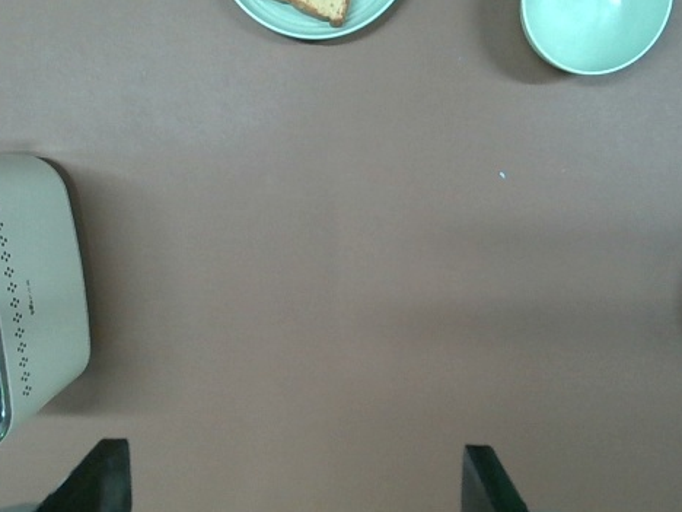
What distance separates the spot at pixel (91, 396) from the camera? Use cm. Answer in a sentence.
The range from the camera to the spot at pixel (91, 396) is 63.3 cm.
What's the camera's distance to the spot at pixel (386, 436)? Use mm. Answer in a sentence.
The range from the camera to the spot at pixel (386, 436) is 640 mm.
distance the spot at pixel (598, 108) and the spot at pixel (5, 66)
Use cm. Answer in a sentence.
In the real scene, the spot at pixel (598, 108) and the spot at pixel (5, 66) are separated by 60.8 cm, point to point.
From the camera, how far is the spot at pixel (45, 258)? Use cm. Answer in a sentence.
The spot at pixel (45, 258) sits 51.8 cm from the camera.
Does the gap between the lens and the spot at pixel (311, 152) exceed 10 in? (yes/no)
yes
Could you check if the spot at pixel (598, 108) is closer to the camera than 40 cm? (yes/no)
no
